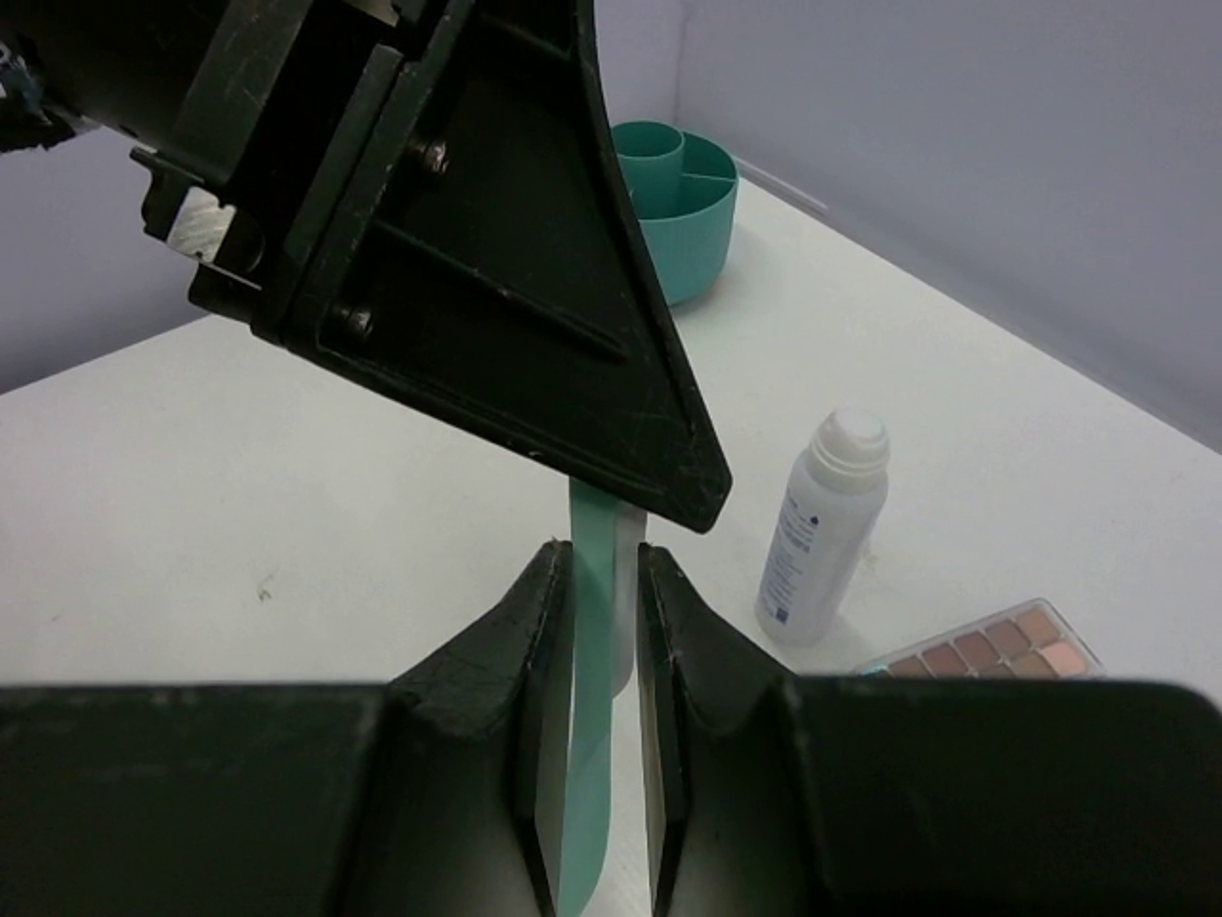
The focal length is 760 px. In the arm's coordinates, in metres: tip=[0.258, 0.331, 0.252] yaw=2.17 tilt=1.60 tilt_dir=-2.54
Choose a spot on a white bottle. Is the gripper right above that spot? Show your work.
White bottle: pixel (837, 482)
Spot straight below the gripper: (604, 560)
Error right in the image ≈ 0.096 m
Error up in the image ≈ 0.123 m
Image right, in the arm's axes = (cos(yaw), sin(yaw)) = (cos(2.17), sin(2.17)) = (-0.564, 0.826)
Image up, in the arm's axes = (-sin(yaw), cos(yaw)) = (-0.826, -0.564)
Move = error right × image right + error up × image up = 0.096 × (-0.564, 0.826) + 0.123 × (-0.826, -0.564) = (-0.156, 0.010) m
New position = tip + move = (0.258, 0.331) + (-0.156, 0.010) = (0.102, 0.341) m
Distance to move = √((-0.156)² + 0.010²) = 0.156 m
Lined up (within 0.02 m)? 0.156 ≥ 0.02, so no
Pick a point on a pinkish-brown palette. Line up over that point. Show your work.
Pinkish-brown palette: pixel (1024, 640)
Spot straight below the gripper: (604, 560)
Error right in the image ≈ 0.228 m
Error up in the image ≈ 0.121 m, after correcting for the viewing angle (in raw pixels, the point is below the landing spot)
Image right, in the arm's axes = (cos(yaw), sin(yaw)) = (cos(2.17), sin(2.17)) = (-0.564, 0.826)
Image up, in the arm's axes = (-sin(yaw), cos(yaw)) = (-0.826, -0.564)
Move = error right × image right + error up × image up = 0.228 × (-0.564, 0.826) + 0.121 × (-0.826, -0.564) = (-0.229, 0.120) m
New position = tip + move = (0.258, 0.331) + (-0.229, 0.120) = (0.029, 0.451) m
Distance to move = √((-0.229)² + 0.120²) = 0.259 m
Lined up to begin with (within 0.02 m)? 0.259 ≥ 0.02, so no
